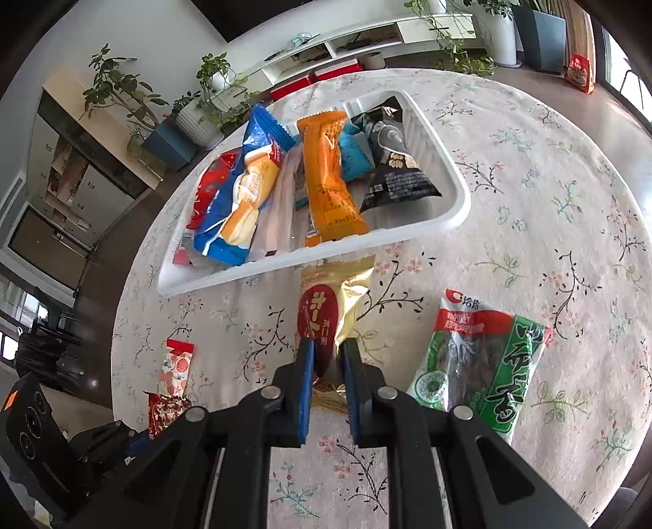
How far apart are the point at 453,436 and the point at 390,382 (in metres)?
0.063

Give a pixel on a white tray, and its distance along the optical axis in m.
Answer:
[459,212], 0.110 m

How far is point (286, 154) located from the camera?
0.197 metres

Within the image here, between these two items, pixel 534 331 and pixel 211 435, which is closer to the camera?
pixel 211 435

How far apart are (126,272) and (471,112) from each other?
248.4cm

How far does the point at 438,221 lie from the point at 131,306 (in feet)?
1.314

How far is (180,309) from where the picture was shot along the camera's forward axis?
0.227m

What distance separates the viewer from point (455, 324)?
109mm

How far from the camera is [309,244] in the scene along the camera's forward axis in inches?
6.30

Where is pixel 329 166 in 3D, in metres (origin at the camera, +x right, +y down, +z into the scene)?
(0.002, -0.078, 0.154)

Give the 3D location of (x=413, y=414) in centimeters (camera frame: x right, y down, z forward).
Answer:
(2.6, 4.0, 6.5)

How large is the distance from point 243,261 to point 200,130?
84.22 inches

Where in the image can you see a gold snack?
(355,293)

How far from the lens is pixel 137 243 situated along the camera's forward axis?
5.956ft

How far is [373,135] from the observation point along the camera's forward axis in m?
0.159

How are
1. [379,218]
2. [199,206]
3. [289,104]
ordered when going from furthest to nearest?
1. [289,104]
2. [199,206]
3. [379,218]

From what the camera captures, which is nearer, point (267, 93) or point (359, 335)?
point (359, 335)

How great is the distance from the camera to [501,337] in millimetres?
91

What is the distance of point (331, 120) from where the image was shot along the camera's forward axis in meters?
0.161
